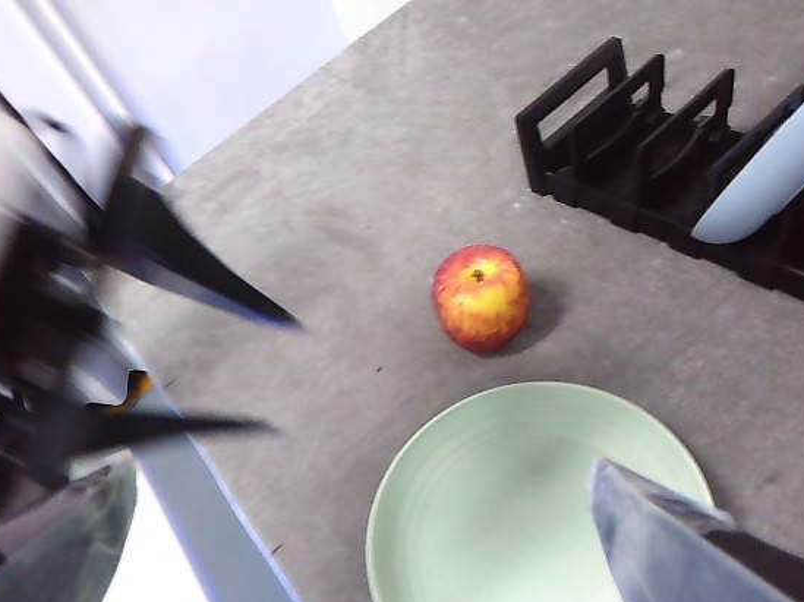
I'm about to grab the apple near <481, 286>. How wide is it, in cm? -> 6.7 centimeters.
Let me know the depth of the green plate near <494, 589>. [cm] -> 39.3 centimeters.
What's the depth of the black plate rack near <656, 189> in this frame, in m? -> 0.514 meters.
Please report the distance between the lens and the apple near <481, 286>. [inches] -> 18.1 inches.
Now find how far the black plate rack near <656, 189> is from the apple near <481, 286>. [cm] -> 17.4 centimeters.
